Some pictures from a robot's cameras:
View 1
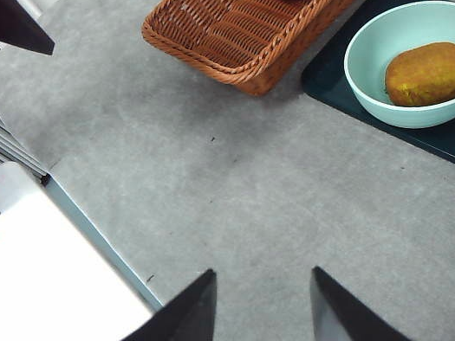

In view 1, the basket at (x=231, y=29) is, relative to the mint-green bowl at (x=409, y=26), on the left.
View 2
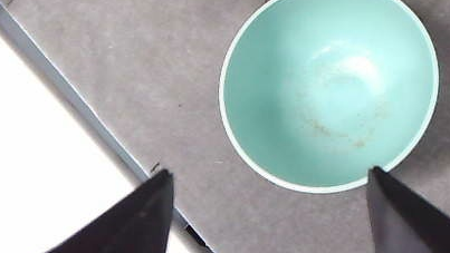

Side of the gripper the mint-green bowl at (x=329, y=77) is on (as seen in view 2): right
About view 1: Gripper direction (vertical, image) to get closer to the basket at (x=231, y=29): up.
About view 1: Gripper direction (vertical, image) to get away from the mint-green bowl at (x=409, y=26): down.
